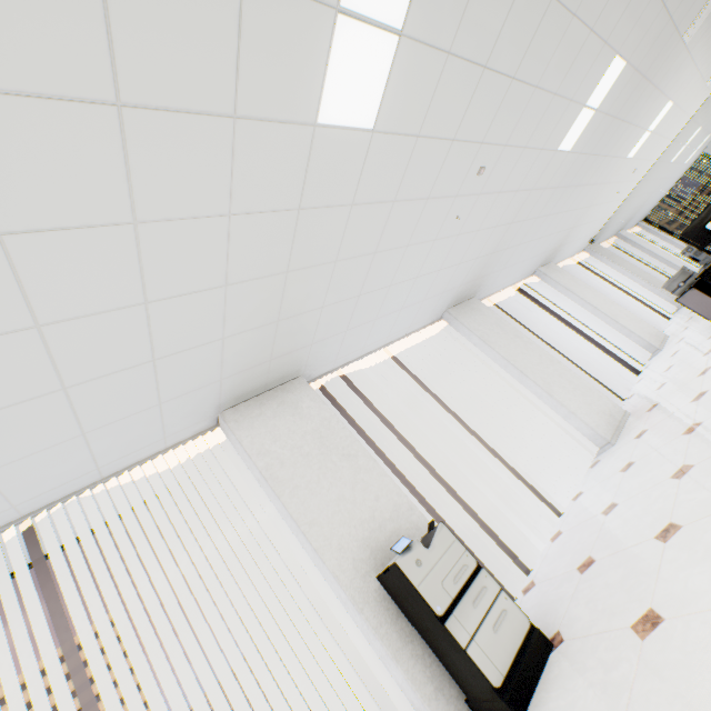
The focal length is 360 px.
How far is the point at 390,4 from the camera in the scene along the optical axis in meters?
1.86

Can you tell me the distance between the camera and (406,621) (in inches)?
105

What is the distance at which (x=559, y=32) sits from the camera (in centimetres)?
297

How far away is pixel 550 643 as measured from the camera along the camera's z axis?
2.36 m

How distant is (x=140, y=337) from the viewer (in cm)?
221

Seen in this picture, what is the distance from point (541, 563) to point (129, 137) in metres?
4.61

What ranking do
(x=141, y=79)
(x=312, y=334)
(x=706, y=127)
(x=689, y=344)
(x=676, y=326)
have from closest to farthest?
(x=141, y=79), (x=312, y=334), (x=689, y=344), (x=676, y=326), (x=706, y=127)

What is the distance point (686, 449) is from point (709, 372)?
171 cm

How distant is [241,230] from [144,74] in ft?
2.84

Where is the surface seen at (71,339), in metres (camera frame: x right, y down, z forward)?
(-1.54, -0.09, 1.93)

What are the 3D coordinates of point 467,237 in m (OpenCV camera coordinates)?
(1.42, -1.50, 4.52)

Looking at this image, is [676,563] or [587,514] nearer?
[676,563]

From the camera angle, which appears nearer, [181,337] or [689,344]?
[181,337]

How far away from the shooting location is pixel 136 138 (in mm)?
1518

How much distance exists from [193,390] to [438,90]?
290 cm

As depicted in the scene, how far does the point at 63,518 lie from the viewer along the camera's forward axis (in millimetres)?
2900

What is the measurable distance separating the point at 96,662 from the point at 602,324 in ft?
373

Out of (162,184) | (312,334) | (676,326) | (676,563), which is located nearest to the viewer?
(162,184)

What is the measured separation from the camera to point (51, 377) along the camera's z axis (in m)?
2.00

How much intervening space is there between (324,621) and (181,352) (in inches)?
107

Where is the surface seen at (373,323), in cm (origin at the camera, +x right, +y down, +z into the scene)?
(23, -39, 439)

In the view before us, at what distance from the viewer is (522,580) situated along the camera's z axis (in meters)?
3.60

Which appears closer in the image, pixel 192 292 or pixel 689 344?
pixel 192 292
